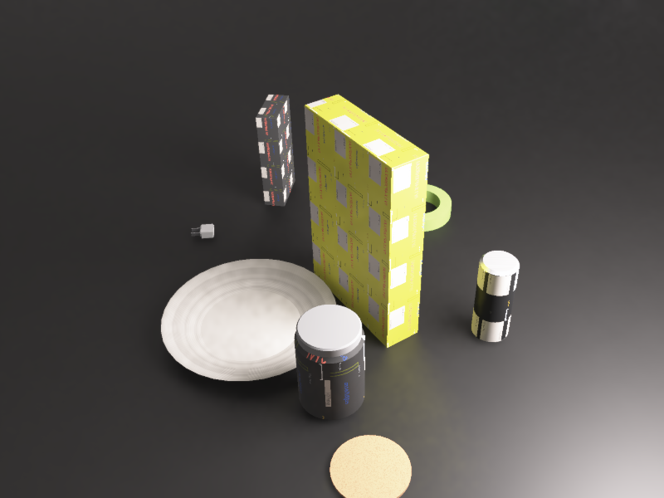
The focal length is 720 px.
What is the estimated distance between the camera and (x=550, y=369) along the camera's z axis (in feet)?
3.28

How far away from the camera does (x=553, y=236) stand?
1233mm

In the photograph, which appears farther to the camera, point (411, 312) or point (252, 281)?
point (252, 281)

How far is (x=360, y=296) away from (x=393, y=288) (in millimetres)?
90

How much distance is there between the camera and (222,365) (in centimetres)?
100.9

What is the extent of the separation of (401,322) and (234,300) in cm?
26.9

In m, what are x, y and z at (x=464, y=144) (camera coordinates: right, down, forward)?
(0.271, -0.213, 1.479)

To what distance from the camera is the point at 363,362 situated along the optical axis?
916mm

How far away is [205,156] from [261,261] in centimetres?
40.0

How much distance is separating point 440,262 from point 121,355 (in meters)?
0.52

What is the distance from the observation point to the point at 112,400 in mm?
979

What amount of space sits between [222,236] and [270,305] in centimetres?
20.6

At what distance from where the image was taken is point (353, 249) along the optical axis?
101.5cm

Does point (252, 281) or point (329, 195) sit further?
point (252, 281)

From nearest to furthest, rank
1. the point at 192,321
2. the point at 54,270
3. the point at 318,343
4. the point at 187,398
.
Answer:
the point at 318,343
the point at 187,398
the point at 192,321
the point at 54,270

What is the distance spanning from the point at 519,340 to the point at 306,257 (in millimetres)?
372

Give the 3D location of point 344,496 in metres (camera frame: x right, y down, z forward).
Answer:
(0.015, 0.292, 0.849)

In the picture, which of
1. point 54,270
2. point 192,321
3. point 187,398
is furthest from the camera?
point 54,270

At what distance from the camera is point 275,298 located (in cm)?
112.4

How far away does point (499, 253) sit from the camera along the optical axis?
989mm

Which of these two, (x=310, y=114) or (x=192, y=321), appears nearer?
(x=310, y=114)

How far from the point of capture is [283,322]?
1.08m

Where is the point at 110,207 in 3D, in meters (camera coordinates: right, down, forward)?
(-0.410, -0.076, 1.338)
